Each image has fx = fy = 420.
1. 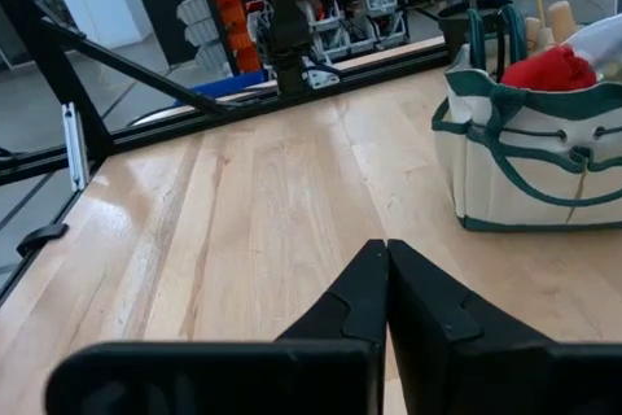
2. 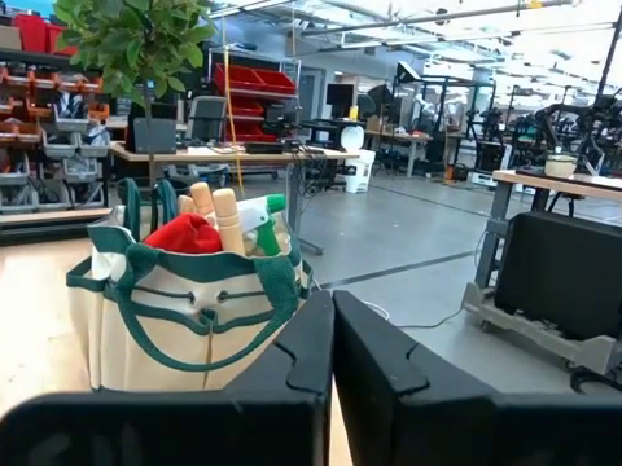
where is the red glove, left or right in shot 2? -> left
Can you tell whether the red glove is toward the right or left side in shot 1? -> right
